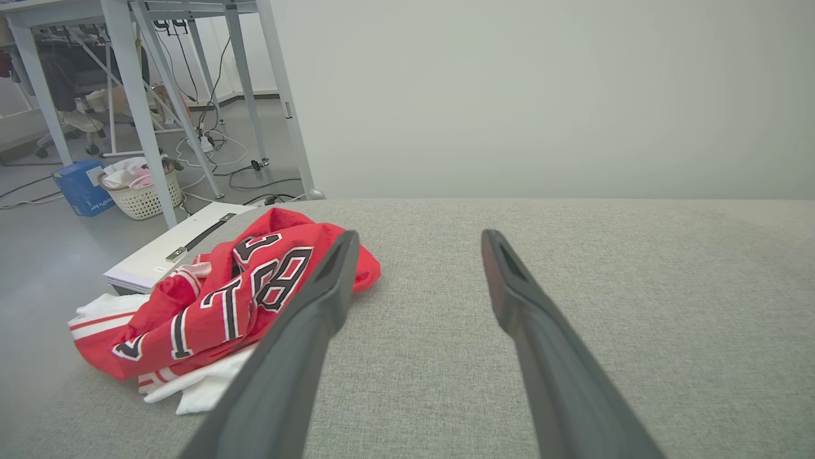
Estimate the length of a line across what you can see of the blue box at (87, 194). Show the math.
Real size ≈ 21.6 cm
Opposite edges: (75, 163), (96, 214)
Size in the image = √((96 - 75)² + (214 - 163)²) = 55 px
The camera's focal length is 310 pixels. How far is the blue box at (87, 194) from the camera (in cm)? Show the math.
Depth = focal length · real size / size in the image = 310 · 21.6 / 55 = 121.7 cm
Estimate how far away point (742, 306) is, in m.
0.260
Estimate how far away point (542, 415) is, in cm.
6.2
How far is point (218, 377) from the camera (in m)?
0.226
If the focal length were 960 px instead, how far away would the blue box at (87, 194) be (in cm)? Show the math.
Depth = focal length · real size / size in the image = 960 · 21.6 / 55 = 377.0 cm
